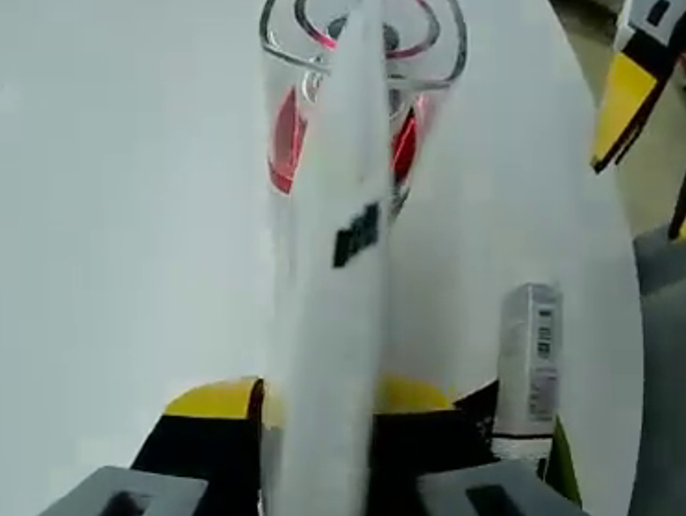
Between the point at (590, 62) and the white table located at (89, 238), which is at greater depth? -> The point at (590, 62)
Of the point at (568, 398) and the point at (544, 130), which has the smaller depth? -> The point at (568, 398)
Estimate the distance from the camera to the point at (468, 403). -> 19.7 centimetres
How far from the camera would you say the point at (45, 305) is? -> 18.5 centimetres
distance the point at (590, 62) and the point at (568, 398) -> 196.3 centimetres
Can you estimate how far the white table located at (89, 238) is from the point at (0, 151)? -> 13.3 centimetres
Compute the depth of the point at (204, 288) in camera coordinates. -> 20.5 centimetres
